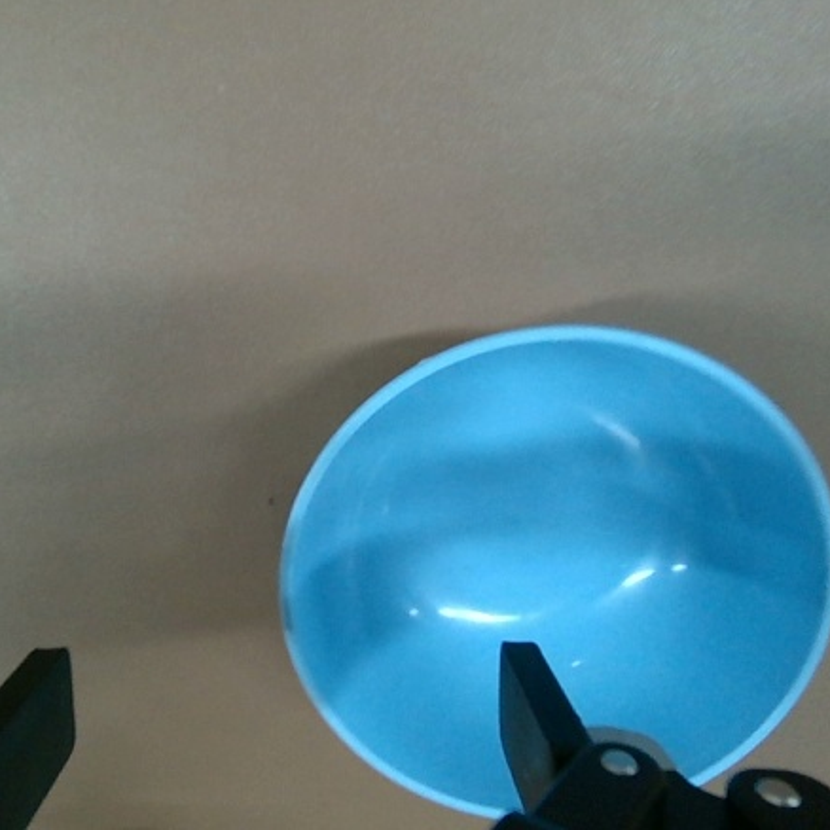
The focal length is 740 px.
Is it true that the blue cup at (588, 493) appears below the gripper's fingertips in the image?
No.
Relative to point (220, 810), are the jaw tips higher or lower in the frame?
The jaw tips are higher in the frame.
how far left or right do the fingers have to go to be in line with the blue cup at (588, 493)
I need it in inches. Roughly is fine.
About 3 inches to the right.
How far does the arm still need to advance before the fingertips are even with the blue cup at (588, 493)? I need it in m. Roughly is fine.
0.06 meters along the approach axis.
